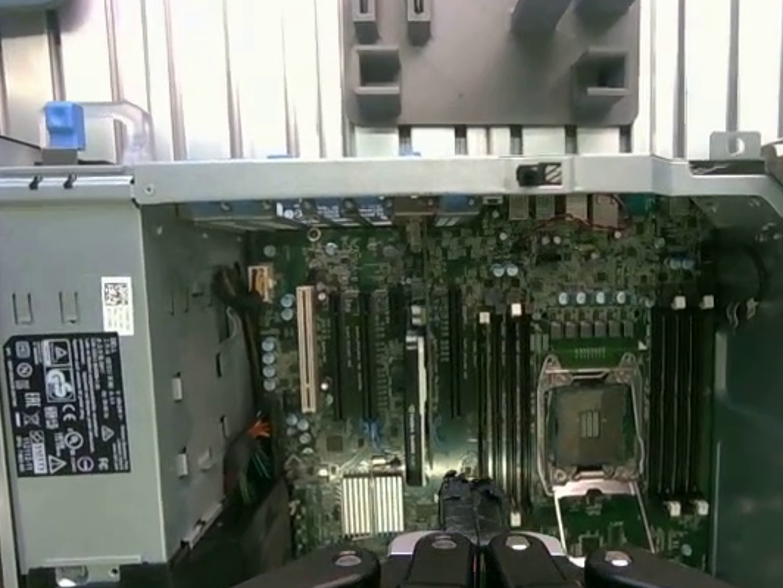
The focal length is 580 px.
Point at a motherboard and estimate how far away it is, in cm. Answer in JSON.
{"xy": [512, 342], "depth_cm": 40.5}
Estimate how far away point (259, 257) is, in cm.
39.4
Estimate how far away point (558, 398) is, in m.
0.41
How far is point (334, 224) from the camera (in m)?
0.38
